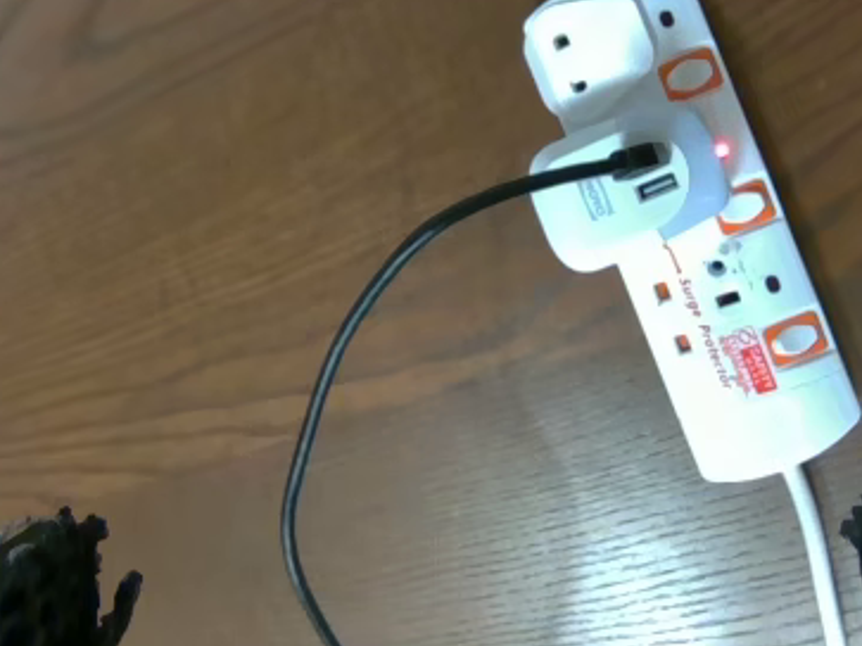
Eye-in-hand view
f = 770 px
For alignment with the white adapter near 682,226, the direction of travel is right.
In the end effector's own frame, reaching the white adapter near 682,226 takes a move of 81 mm to the right, 27 mm down and 184 mm forward.
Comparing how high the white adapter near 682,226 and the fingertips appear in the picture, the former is higher.
